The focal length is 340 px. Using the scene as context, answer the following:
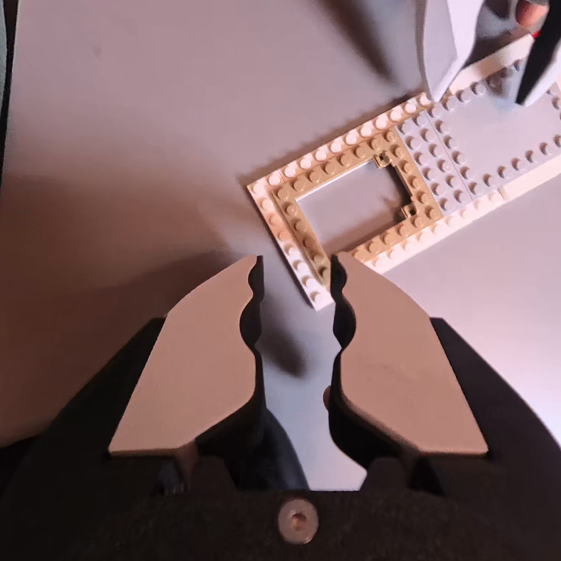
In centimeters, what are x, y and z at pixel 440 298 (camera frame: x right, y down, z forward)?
(7.7, 0.9, 15.9)

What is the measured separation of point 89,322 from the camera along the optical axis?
155mm

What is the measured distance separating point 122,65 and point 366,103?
11.3cm

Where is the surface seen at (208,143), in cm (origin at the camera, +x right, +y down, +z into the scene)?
(-3.2, -6.3, 15.8)

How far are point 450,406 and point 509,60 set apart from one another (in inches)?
6.99

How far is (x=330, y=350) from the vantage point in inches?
6.20

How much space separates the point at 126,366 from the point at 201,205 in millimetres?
93

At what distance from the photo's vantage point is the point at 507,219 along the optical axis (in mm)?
160

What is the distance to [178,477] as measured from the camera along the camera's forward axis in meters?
0.07

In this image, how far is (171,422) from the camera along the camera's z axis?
0.07 m

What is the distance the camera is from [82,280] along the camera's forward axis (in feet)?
0.51

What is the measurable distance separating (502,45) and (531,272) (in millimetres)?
112

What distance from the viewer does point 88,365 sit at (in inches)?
6.09

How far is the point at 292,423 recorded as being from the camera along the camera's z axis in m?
0.16

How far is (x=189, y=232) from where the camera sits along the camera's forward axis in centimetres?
15.7

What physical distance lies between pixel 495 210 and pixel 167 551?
0.18 m

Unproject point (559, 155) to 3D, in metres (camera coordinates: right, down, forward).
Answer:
(0.137, -0.061, 0.159)
